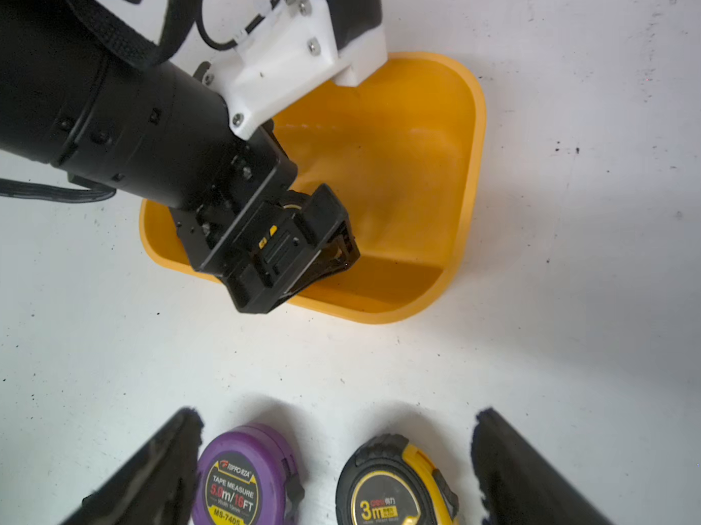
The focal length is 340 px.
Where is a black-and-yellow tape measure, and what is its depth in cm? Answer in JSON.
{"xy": [395, 498], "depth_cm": 18.0}
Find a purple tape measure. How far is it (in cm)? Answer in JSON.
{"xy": [250, 490], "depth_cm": 21.0}
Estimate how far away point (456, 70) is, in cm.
20.6
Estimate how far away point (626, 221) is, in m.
0.208
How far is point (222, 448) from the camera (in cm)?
22.2
